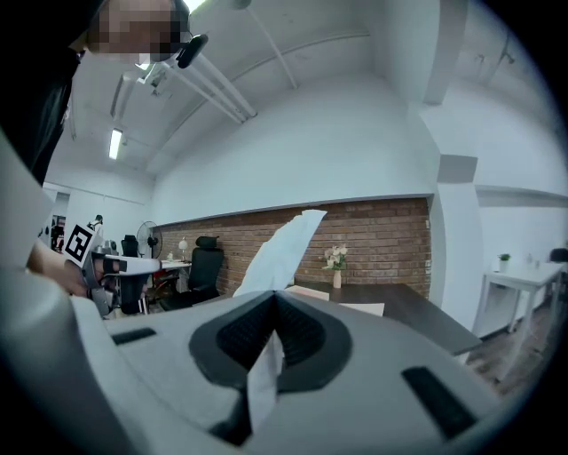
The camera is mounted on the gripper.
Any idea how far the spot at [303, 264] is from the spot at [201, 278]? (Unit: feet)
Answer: Approximately 3.8 feet.
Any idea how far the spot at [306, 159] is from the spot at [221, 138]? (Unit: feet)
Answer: Approximately 4.9 feet.
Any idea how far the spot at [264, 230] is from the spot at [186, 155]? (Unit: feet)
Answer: Approximately 8.0 feet.
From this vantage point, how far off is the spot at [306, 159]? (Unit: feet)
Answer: Approximately 3.7 feet.
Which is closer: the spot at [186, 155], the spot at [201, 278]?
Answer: The spot at [201, 278].
